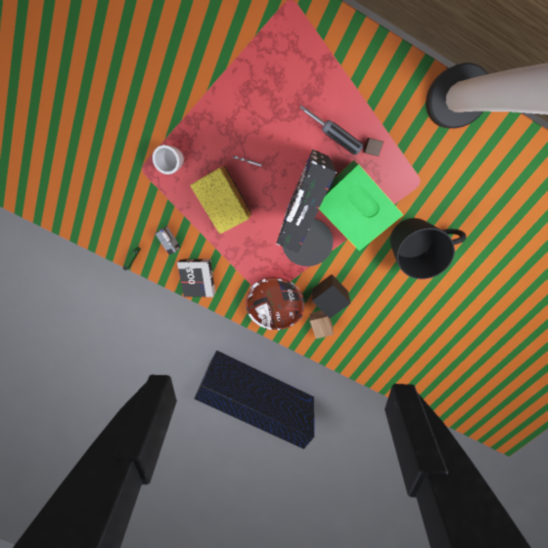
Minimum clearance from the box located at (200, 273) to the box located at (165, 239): 0.9 inches
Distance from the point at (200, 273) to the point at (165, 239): 3.8 inches
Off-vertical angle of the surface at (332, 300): 90 degrees
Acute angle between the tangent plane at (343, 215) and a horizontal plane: 0 degrees
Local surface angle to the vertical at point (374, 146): 90 degrees
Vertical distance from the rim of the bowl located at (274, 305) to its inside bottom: 1.2 inches
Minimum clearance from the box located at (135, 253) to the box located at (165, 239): 2.5 inches
